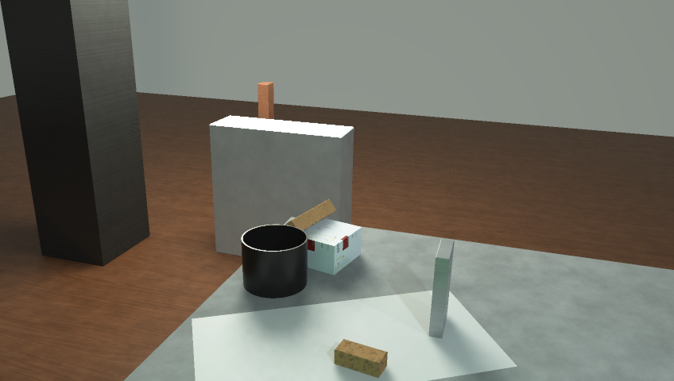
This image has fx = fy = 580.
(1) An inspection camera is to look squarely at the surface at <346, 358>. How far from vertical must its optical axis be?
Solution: 89 degrees
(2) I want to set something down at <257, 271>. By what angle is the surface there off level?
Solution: 89 degrees
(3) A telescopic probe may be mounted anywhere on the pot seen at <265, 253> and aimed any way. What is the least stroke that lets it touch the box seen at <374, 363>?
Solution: 0.160 m
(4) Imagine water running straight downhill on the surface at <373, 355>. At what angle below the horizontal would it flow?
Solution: 0 degrees
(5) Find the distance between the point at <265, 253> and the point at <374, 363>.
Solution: 0.240 m
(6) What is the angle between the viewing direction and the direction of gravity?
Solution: 70 degrees
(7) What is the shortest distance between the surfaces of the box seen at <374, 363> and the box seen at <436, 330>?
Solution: 0.090 m
